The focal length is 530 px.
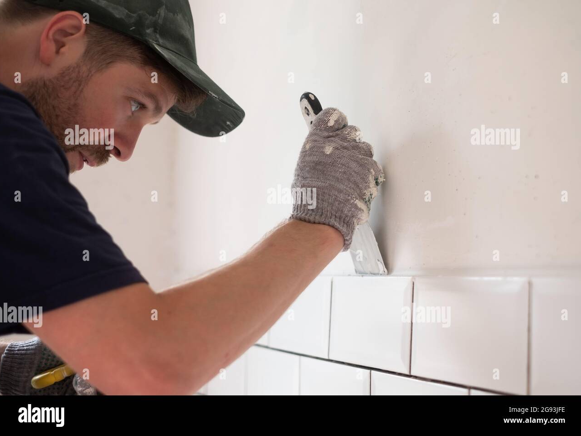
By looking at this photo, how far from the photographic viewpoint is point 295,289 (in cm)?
60

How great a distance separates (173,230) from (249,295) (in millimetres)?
1037

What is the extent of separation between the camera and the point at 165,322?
477 millimetres

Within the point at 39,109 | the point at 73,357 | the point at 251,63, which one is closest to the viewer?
the point at 73,357

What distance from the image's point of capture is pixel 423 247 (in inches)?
29.2

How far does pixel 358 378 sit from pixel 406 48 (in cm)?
50

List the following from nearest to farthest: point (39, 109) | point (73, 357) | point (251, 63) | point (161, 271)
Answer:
point (73, 357) < point (39, 109) < point (251, 63) < point (161, 271)

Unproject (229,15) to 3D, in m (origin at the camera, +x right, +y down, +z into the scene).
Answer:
(-0.15, -0.50, 1.32)

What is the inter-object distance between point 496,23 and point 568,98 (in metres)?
0.15

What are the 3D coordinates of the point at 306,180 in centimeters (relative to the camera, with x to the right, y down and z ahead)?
(2, -5, 73)

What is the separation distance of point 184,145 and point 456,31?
98 cm

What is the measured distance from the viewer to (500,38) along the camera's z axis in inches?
25.9

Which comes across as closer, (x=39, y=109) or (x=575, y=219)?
(x=575, y=219)

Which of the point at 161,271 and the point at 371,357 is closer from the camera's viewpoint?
the point at 371,357

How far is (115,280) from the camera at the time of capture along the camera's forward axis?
45cm

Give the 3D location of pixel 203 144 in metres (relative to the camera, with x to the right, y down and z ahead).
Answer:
(-0.23, -0.20, 1.42)

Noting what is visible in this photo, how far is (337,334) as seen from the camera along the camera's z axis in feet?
2.86

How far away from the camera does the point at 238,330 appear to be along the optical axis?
0.52 m

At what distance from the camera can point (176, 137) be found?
1.58m

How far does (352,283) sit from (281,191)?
0.92ft

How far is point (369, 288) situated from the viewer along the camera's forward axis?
2.66 feet

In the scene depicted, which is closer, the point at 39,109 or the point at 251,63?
the point at 39,109

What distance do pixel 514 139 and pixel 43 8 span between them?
1.98 ft
